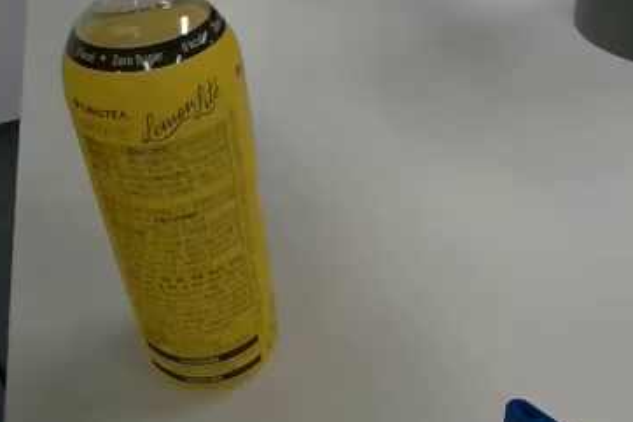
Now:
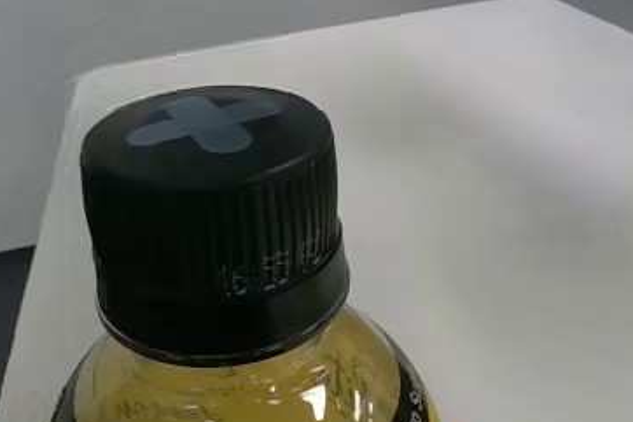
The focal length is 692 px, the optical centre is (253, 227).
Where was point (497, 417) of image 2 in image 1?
[391, 151]
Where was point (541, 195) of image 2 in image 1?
[436, 14]
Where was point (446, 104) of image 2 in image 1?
out of view
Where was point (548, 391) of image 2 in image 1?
[428, 134]
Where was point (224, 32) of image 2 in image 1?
out of view
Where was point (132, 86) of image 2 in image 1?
out of view
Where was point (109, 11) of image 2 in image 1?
out of view
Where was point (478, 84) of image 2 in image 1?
out of view
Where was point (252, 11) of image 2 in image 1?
out of view
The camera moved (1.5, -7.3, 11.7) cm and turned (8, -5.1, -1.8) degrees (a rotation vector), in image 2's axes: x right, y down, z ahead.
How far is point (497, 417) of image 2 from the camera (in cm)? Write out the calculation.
Match in image 1: (391, 151)
Lens distortion: small
Without the rotation = (391, 151) rotated by (-8, 5.1, 1.8) degrees = (456, 253)
Disparity in y = 253 - 417 = -164 px
Pixels from centre = 253 - 227 = 26 px
Depth = (focal length · move down - pixels from centre · move ahead) / disparity = (692 · (-7.3) - 26 · 11.7) / (-164) = (-5051.6 - 304.2) / (-164) = -5355.8 / (-164) = 32.7 cm
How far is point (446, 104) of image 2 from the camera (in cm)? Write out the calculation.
Match in image 1: out of view, so can't triangulate
Depth ≈ 62.7 cm
